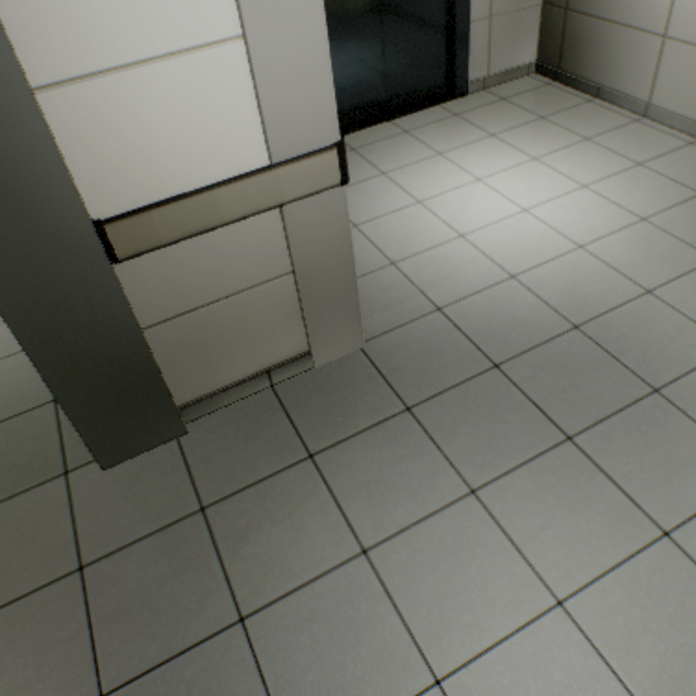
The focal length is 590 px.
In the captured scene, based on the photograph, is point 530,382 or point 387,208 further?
point 387,208

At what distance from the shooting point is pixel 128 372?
245 cm

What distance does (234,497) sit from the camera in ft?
8.39

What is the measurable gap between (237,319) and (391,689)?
1.52 metres

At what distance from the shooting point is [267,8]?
1.86 meters

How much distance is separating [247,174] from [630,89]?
3.82 m

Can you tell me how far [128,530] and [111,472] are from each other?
324 mm

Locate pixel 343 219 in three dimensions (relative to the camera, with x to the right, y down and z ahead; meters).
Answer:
(-0.02, -0.57, 2.53)

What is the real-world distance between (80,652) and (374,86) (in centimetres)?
442

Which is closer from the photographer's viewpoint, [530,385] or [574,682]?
[574,682]

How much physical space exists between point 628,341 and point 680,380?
302 mm

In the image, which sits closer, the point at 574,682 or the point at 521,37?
the point at 574,682

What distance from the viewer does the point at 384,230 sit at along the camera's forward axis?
3831 mm

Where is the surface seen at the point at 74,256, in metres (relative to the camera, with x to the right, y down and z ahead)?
(-0.95, -0.33, 2.04)

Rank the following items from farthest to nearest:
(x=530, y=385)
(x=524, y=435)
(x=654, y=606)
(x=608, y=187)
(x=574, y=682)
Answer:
(x=608, y=187), (x=530, y=385), (x=524, y=435), (x=654, y=606), (x=574, y=682)

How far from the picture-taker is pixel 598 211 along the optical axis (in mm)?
3727

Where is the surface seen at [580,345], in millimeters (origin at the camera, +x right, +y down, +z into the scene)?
(1155, -25, 2950)

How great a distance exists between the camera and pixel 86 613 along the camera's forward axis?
228 cm

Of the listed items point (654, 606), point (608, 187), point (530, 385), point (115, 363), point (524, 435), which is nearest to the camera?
point (654, 606)

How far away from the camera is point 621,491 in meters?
2.39

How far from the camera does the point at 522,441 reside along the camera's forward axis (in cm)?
260

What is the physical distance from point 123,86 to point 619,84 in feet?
13.9

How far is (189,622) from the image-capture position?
2.22m
